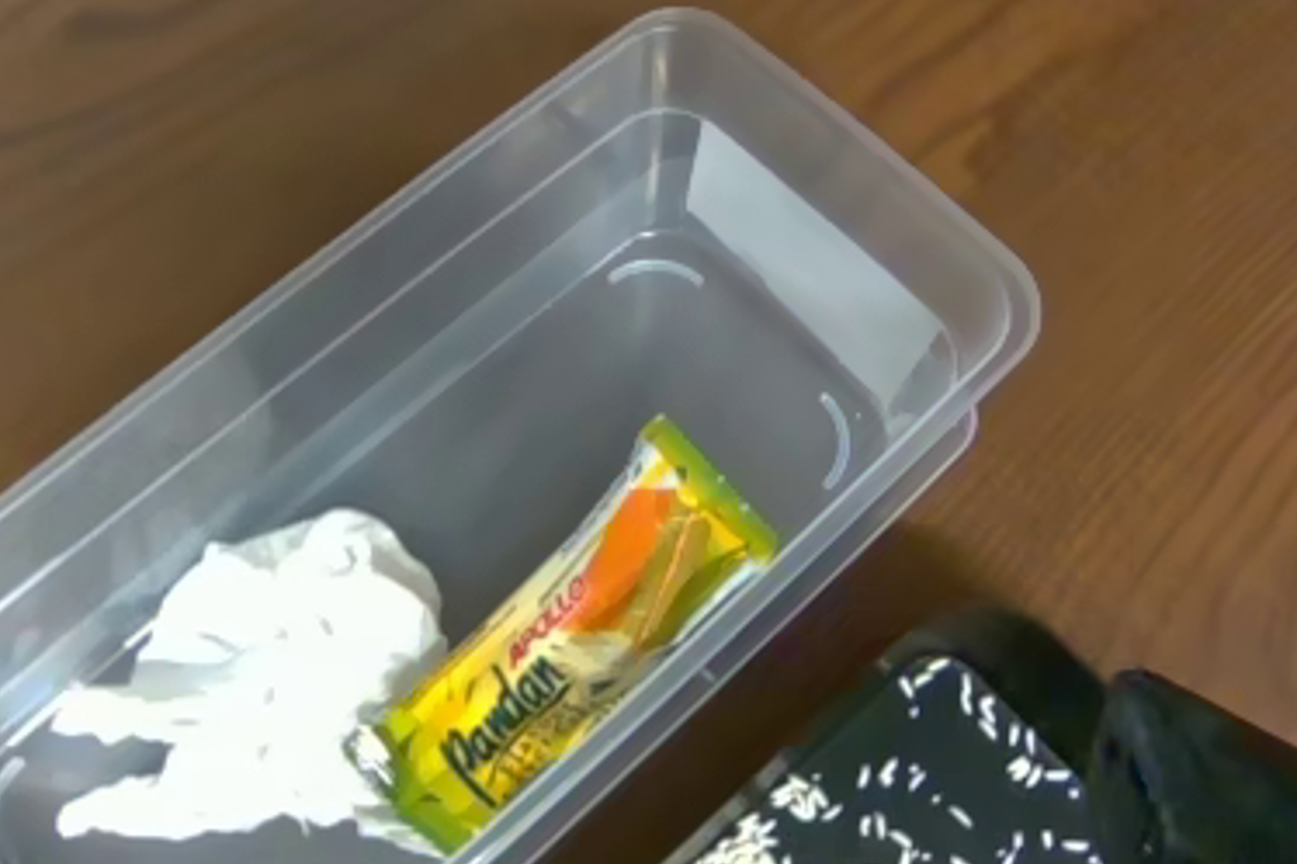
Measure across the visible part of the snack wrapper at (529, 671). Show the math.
Real span: about 13.1 cm
Endpoints: (396, 805), (720, 481)
Apparent span = sqrt((720 - 396)^2 + (805 - 481)^2) = 458 px
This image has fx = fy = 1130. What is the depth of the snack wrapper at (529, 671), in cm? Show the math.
Depth = focal length * real span / apparent span = 1130 * 13.1 / 458 = 32.3 cm
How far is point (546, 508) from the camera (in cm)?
35.8
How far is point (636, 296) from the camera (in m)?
0.383
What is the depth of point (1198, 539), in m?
0.343
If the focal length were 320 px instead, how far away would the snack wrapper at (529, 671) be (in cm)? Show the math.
Depth = focal length * real span / apparent span = 320 * 13.1 / 458 = 9.2 cm
